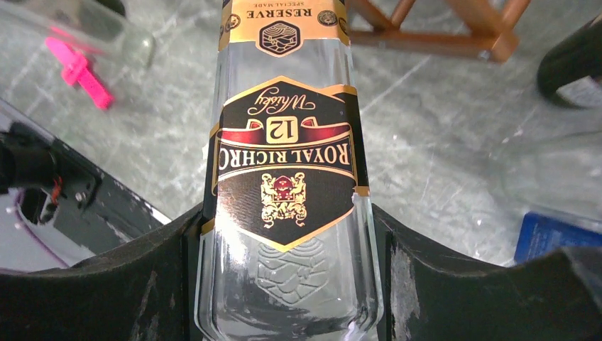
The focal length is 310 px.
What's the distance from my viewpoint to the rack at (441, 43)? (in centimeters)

21.6 centimeters

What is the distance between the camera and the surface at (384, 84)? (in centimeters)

36.9 centimeters

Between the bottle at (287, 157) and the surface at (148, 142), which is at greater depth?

The surface at (148, 142)

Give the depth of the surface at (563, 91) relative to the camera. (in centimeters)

28.4 centimeters

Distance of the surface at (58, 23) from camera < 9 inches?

No

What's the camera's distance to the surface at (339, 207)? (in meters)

0.109 meters

